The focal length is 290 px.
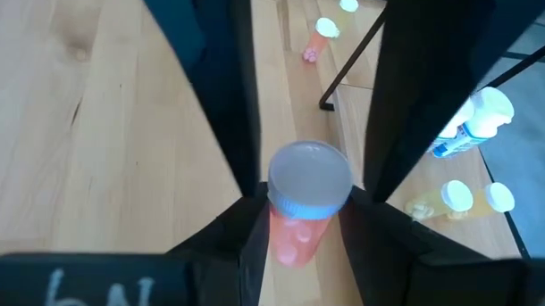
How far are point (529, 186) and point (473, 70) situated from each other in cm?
215.3

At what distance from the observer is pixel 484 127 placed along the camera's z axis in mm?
284

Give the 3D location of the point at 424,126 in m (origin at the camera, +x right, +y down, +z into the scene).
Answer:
(0.034, -0.006, 0.063)

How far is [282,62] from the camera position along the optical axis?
0.402m

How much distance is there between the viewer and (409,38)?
6.2 cm

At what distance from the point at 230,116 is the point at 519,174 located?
216.3 cm

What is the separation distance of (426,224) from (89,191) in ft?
1.092

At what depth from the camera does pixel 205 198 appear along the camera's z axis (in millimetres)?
289

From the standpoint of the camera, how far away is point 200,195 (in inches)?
11.38

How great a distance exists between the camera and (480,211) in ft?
0.902

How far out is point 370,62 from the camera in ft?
1.476

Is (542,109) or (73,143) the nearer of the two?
(73,143)

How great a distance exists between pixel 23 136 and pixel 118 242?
0.452 feet

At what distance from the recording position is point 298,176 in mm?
93

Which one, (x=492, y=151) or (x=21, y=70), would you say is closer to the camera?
(x=21, y=70)

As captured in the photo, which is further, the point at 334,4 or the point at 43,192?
the point at 334,4

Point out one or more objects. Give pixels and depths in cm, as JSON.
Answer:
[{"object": "white-and-blue bottle", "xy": [473, 124], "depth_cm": 28.5}, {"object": "black shelf rod", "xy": [345, 71], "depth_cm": 32.6}, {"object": "pale pink bottle", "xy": [295, 235], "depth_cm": 10.3}, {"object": "white cap", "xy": [308, 178], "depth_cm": 9.3}]

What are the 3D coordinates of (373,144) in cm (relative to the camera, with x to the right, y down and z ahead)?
(2.9, -0.2, 8.2)
